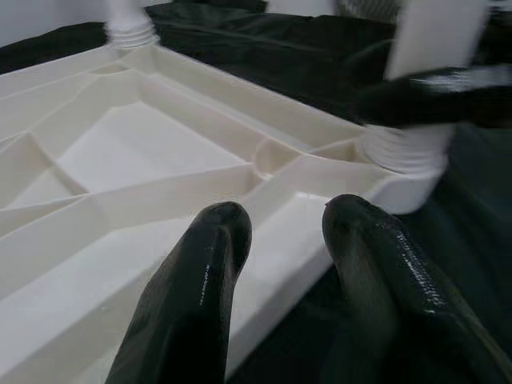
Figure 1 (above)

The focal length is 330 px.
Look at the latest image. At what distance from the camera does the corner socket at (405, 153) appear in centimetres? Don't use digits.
Nineteen centimetres

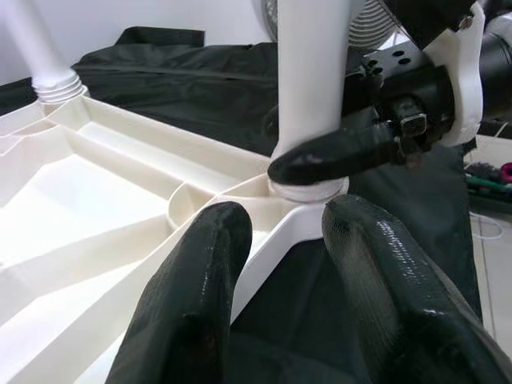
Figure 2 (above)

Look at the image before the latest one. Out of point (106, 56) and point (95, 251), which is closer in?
Point (95, 251)

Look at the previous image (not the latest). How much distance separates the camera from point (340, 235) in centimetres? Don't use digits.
Nine centimetres

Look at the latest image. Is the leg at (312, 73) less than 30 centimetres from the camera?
Yes

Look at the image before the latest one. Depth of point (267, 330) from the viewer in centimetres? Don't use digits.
Sixteen centimetres

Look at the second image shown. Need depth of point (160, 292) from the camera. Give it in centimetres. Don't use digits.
Six centimetres

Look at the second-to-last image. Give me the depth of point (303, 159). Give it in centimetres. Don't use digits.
Twenty centimetres

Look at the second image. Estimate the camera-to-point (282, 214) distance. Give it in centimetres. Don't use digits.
Twenty-two centimetres

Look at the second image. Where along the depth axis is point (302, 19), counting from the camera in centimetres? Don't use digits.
Fifteen centimetres

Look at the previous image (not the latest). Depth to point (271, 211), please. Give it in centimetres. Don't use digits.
Twenty centimetres

